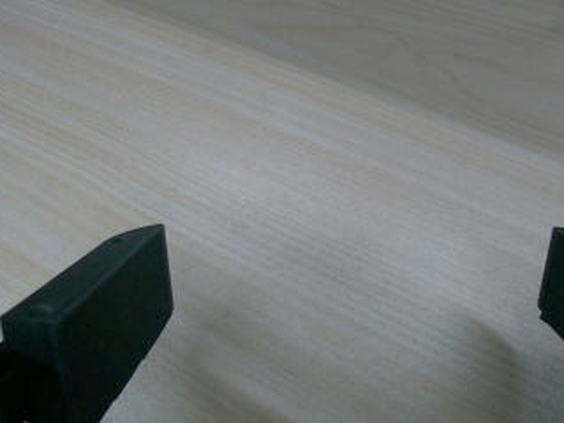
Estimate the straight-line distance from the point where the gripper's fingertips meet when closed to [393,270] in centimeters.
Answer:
4.3

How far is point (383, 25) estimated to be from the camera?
237 millimetres

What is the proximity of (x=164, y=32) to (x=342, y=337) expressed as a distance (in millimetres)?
211

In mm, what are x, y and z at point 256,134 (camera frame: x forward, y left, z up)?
(187, 12, 37)

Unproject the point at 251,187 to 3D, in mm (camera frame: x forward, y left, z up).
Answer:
(170, 13, 10)

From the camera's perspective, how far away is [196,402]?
0.414 feet

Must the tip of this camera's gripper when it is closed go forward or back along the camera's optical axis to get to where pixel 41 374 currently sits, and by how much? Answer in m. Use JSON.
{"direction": "back", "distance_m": 0.051}

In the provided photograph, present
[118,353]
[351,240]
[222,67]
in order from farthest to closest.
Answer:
[222,67]
[351,240]
[118,353]

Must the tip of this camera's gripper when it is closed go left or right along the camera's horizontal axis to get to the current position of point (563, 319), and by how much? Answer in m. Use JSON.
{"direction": "right", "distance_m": 0.045}

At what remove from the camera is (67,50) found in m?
0.236

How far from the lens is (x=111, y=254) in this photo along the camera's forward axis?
78mm

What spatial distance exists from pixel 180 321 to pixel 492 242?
0.404 feet

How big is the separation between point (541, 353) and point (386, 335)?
0.175 feet

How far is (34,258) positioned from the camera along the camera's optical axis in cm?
15.8

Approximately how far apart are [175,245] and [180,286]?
18mm

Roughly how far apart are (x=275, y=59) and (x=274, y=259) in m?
0.129

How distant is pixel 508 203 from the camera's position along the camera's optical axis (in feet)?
0.508

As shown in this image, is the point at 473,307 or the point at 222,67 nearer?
the point at 473,307

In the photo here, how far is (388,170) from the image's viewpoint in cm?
17.0

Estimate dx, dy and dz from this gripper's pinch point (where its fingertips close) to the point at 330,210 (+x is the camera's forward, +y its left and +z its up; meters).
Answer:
(0.049, -0.001, 0.007)

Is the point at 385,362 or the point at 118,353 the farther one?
the point at 385,362

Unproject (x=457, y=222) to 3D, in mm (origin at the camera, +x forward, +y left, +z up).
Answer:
(152, -73, -5)

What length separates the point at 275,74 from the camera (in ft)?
0.698

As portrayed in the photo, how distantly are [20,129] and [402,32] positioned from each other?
21.6 centimetres

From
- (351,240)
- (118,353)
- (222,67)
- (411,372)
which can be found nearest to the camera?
(118,353)

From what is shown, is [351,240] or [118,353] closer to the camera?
[118,353]

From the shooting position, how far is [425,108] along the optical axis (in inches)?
7.47
